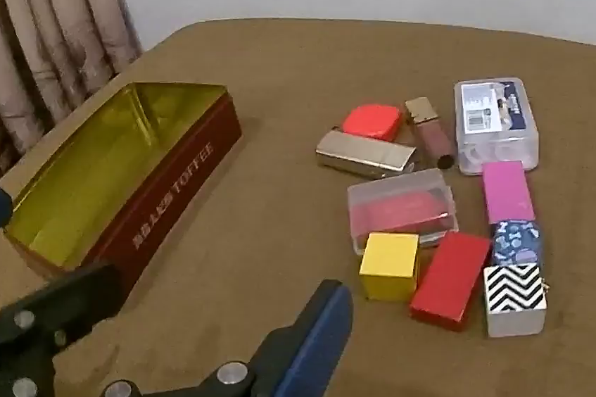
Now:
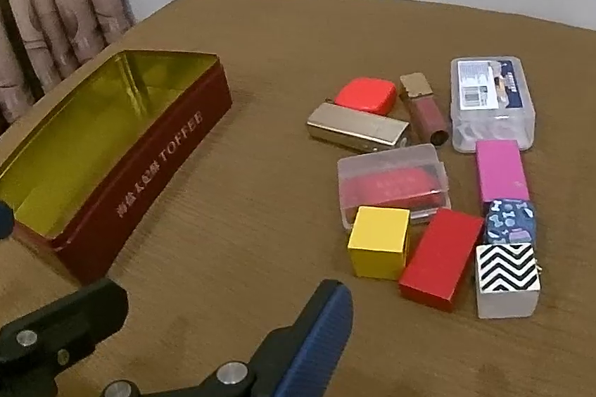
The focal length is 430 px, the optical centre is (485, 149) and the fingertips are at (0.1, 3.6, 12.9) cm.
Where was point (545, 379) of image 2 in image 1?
[553, 392]
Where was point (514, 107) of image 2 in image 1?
[518, 128]
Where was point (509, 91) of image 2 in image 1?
[512, 113]
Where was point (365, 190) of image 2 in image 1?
[375, 216]
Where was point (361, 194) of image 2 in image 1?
[371, 220]
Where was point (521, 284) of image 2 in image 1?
[528, 303]
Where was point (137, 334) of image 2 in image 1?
[153, 363]
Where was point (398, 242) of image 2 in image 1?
[408, 266]
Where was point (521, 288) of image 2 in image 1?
[528, 307]
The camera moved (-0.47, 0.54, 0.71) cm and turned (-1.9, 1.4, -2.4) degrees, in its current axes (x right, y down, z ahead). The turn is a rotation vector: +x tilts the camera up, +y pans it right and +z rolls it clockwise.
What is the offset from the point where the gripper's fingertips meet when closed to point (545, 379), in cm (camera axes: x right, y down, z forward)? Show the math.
In image 1: (553, 392)
Lens distortion: too large to triangulate
Depth ≈ 18.6 cm
Right of the camera ≈ 2.9 cm
Down from the camera ≈ 11.1 cm
From the fingertips = (right, down, depth) - fingertips = (2.9, 11.1, 18.6) - (0.1, 3.6, 12.9) = (2.8, 7.5, 5.7) cm
Is that point where the fingertips would close? no
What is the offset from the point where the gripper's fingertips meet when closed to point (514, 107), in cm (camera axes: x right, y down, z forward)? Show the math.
In image 1: (518, 128)
Lens distortion: small
With the camera's turn undone = (518, 128) rotated by (1.9, -1.4, 2.4) degrees = (509, 115)
Disparity in y = 115 - 107 = 8 px, too small to triangulate
Depth ≈ 29.4 cm
Right of the camera = (x - centre x) * depth / focal length = (514 - 485) * 29.4 / 430 = 2.0 cm
Down from the camera = (y - centre y) * depth / focal length = (107 - 149) * 29.4 / 430 = -2.9 cm
From the fingertips = (right, down, depth) - fingertips = (2.0, -2.9, 29.4) - (0.1, 3.6, 12.9) = (1.9, -6.5, 16.5) cm
Is that point where the fingertips would close? no
